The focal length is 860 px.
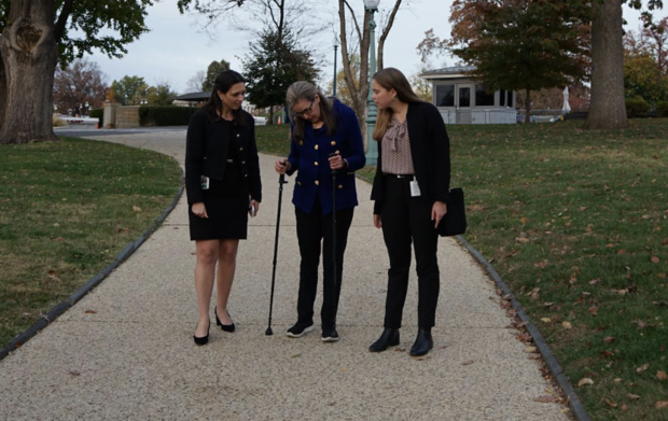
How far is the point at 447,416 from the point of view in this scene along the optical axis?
465 centimetres

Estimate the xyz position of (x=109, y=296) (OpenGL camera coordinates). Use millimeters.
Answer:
(-1969, -755, -7539)

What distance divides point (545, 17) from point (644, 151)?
1601 cm

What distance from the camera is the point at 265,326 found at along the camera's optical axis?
659cm

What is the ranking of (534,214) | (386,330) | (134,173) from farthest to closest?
(134,173), (534,214), (386,330)

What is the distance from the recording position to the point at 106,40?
3431cm

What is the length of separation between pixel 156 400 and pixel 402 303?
1837mm

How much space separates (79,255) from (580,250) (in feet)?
17.0

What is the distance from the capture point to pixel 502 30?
3412 cm

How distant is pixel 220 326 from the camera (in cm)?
652

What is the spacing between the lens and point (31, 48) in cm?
2509

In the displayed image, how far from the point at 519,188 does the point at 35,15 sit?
17.1 metres

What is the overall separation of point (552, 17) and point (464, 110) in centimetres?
1350

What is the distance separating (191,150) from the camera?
19.5 feet

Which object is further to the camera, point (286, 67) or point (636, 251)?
point (286, 67)

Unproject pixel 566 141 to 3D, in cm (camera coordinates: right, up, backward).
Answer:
(599, 178, -2220)

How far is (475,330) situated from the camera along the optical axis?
21.3ft

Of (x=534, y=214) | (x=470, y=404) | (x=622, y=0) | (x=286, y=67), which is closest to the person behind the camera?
(x=470, y=404)

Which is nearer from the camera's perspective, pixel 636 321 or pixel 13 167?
pixel 636 321

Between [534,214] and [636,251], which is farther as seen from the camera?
[534,214]

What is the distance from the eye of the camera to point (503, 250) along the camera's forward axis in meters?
9.45

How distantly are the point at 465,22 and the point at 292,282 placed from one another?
4827cm

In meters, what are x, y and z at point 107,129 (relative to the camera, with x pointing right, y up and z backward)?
(-12.27, 4.37, -46.53)
